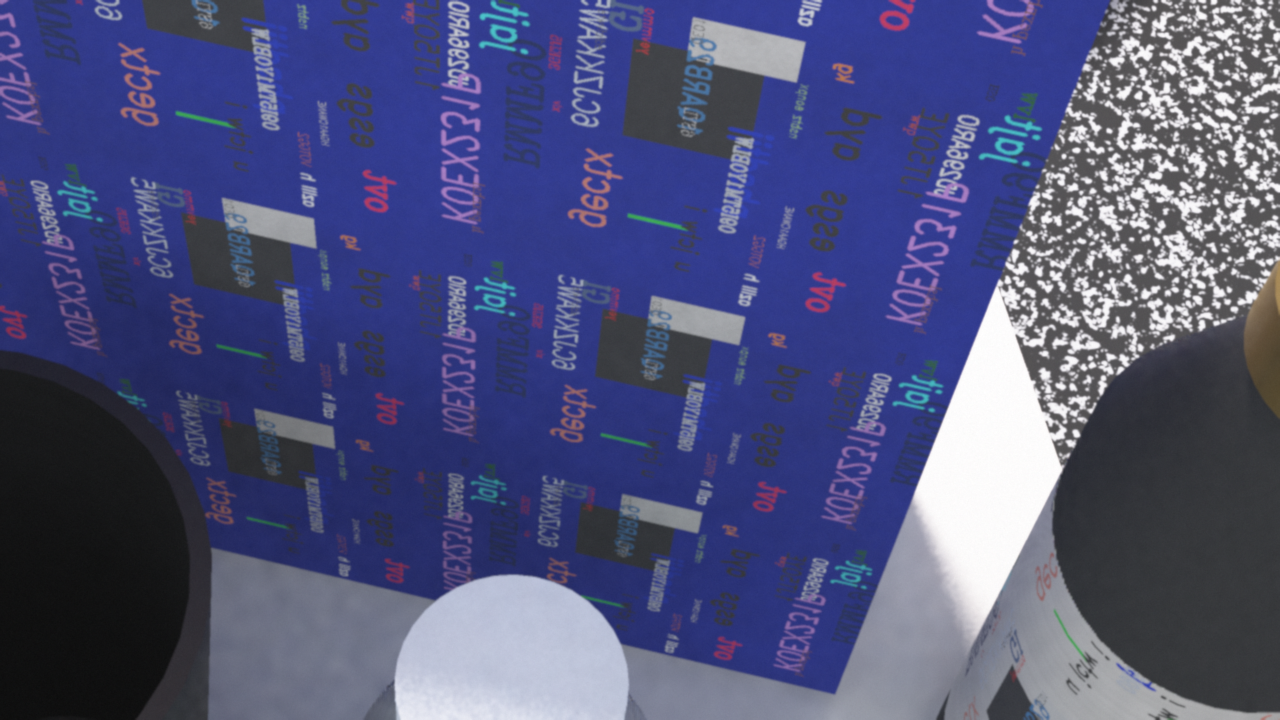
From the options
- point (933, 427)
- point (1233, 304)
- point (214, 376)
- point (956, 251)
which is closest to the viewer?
point (956, 251)

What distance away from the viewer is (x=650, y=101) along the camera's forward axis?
28.8cm

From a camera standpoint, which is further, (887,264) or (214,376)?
(214,376)

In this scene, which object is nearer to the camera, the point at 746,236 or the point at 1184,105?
the point at 746,236

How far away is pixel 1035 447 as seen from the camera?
46.5 cm

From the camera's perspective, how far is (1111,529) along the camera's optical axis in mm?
320

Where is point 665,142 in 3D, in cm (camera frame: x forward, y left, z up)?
(29.5, -0.3, 2.8)

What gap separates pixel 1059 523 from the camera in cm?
33.8

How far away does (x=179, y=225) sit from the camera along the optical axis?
34.0 cm

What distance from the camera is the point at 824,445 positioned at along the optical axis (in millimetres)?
354

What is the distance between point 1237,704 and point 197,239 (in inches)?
6.56

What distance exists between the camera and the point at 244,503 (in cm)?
41.9

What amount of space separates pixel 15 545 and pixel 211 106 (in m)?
0.096

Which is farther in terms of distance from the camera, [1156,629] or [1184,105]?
[1184,105]

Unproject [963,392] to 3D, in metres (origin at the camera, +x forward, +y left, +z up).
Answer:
(0.470, -0.066, -0.007)

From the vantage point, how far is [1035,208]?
1.629 ft

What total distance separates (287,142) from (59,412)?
2.21 inches

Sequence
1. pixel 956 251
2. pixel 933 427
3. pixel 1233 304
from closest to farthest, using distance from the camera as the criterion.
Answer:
pixel 956 251
pixel 933 427
pixel 1233 304

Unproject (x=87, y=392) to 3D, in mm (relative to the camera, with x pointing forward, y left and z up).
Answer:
(328, 79, -5)

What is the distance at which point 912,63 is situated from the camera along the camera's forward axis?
0.271m

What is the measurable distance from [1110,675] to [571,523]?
10.2cm

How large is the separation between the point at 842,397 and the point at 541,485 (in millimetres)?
68

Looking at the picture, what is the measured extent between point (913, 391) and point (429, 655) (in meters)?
0.085
